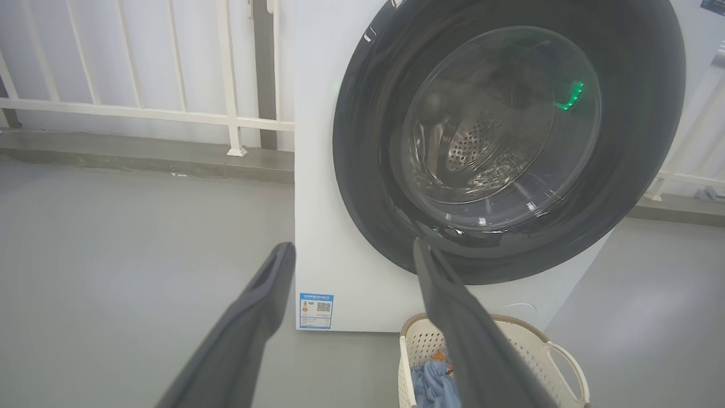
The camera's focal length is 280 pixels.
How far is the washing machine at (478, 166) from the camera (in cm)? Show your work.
Actual span ≈ 55.1 cm
Opposite edges: (295, 166), (660, 166)
Apparent span = 660 - 295 = 365 px
Distance = focal length * actual span / apparent span = 280 * 55.1 / 365 = 42.3 cm
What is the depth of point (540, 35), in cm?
35.1
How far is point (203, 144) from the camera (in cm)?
134.7
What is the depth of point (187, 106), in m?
1.182
